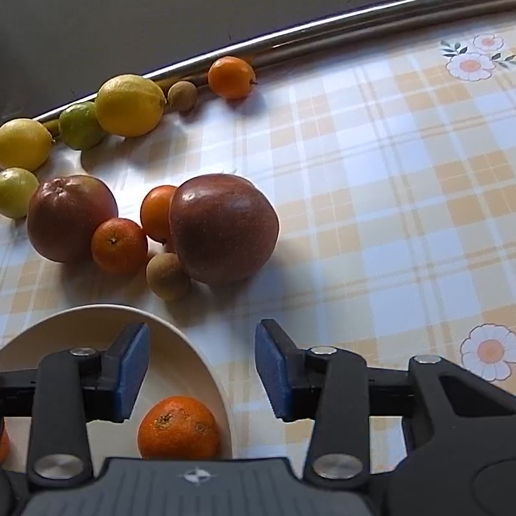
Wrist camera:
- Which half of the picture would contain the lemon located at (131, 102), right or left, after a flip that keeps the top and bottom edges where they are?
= right
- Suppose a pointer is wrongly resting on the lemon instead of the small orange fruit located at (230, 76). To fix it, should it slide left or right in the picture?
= right
